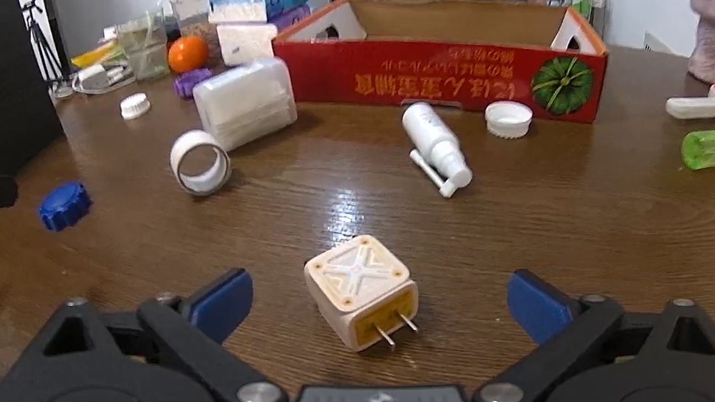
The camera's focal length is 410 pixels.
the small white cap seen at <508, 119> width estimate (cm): 4
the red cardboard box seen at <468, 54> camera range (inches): 14
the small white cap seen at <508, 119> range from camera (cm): 35
